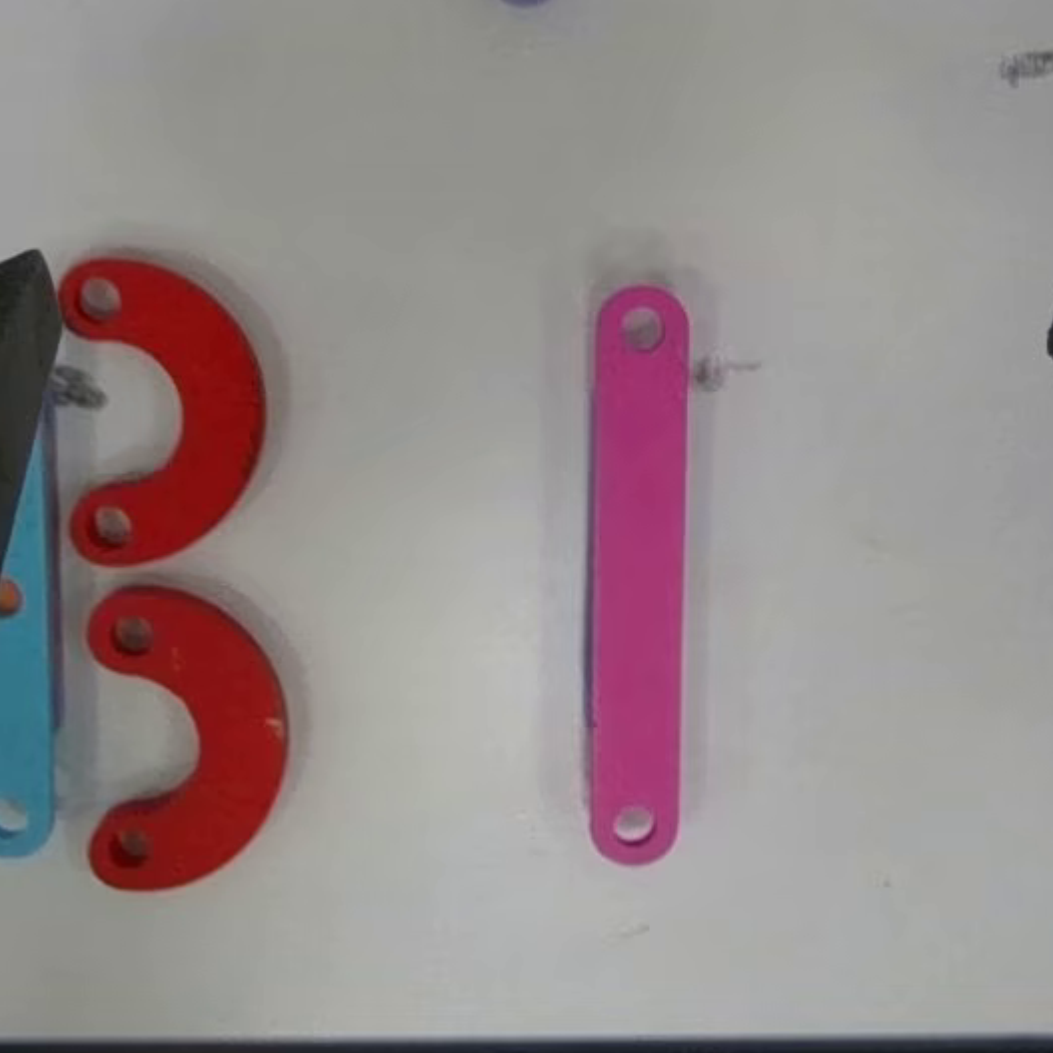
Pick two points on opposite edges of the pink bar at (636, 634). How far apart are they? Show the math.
Actual span ≈ 13.0 cm
Edges: (633, 864), (642, 286)
Span in the image = sqrt((642 - 633)^2 + (864 - 286)^2) = 578 px
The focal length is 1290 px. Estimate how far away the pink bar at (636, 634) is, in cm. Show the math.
Depth = focal length * actual span / span in the image = 1290 * 13.0 / 578 = 29.0 cm
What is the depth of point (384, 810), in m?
0.301
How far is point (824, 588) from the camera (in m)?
0.297
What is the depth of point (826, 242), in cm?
28.9
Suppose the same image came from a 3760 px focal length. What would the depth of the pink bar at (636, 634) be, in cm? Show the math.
Depth = focal length * actual span / span in the image = 3760 * 13.0 / 578 = 84.6 cm
